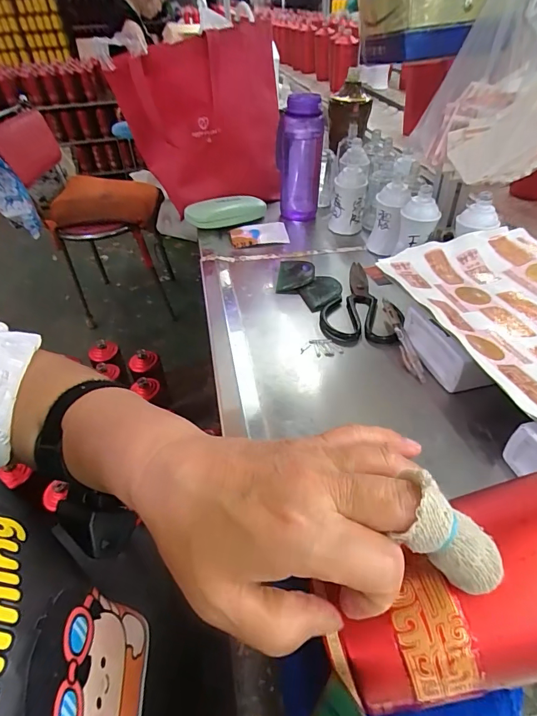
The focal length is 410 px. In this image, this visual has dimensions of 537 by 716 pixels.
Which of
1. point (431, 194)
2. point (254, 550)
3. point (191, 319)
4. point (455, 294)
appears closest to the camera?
point (254, 550)

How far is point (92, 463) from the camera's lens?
230mm

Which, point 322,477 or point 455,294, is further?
point 455,294

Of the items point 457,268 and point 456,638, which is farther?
point 457,268

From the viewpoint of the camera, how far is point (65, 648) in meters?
0.20

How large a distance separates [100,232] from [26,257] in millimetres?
1040

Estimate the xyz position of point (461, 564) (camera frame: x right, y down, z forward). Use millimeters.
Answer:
(80, 86, 171)

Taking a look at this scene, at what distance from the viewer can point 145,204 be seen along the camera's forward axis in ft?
4.59

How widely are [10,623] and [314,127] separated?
2.345ft

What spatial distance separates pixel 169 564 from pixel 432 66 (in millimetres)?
1096

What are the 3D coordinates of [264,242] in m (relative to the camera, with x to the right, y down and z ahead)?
(-0.007, -0.193, 0.690)

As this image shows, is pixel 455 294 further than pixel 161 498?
Yes

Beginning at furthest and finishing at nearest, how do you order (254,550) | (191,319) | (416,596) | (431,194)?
(191,319) → (431,194) → (416,596) → (254,550)

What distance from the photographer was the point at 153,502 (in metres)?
0.19

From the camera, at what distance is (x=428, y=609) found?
0.18 m

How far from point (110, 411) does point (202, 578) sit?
0.402 feet

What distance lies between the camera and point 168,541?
0.19m

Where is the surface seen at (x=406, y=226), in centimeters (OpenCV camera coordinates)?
(19.9, -19.0, 59.6)

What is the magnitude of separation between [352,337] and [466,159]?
265 millimetres

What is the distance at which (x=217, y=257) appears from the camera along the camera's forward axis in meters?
0.64

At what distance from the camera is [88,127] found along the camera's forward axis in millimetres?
2206

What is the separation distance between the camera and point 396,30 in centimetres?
44.8

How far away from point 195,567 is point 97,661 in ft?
0.35
